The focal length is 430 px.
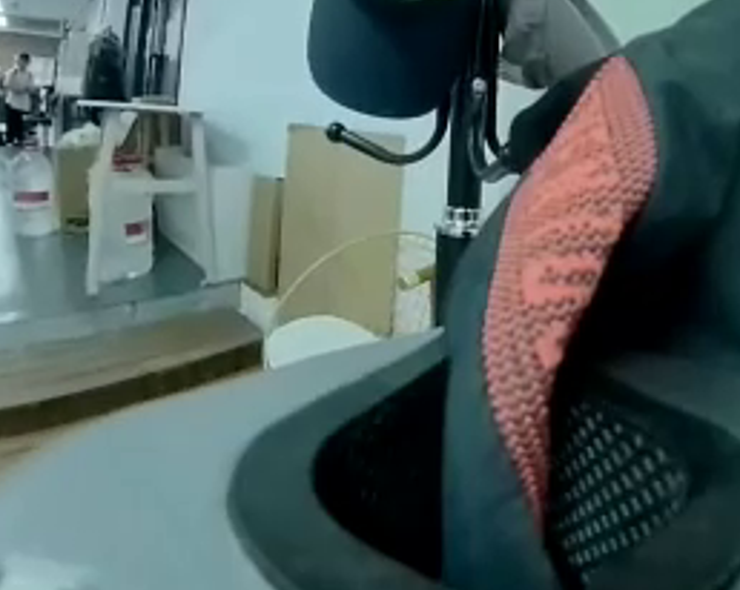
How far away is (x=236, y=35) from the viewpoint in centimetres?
182.6

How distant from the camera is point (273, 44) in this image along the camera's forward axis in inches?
63.78

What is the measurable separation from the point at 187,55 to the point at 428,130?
1892 millimetres

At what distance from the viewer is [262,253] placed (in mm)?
1902

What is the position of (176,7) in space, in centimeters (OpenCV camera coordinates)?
(-177.3, -221.2, 307.4)

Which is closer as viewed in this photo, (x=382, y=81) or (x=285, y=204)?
(x=382, y=81)

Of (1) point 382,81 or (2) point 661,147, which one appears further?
(1) point 382,81

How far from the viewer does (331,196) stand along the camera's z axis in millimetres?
1513

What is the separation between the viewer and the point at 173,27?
10.324 feet

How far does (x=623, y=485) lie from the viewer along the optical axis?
8.2 centimetres

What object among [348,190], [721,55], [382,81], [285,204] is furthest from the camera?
[285,204]

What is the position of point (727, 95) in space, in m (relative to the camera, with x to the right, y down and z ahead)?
(0.077, -0.037, 0.066)

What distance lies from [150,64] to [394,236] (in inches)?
144.19

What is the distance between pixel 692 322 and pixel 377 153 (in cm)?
34.7

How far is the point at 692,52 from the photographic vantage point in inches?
2.63

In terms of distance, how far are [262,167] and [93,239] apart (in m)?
0.753

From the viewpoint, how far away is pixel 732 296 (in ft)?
0.289

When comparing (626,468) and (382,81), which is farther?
(382,81)

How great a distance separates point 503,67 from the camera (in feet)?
1.007

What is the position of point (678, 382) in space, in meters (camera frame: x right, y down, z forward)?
(0.056, 0.021, 0.074)

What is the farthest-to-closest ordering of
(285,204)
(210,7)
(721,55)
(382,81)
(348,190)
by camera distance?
(210,7) → (285,204) → (348,190) → (382,81) → (721,55)

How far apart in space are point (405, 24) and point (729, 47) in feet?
0.785

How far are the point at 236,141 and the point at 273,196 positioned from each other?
1.352 feet
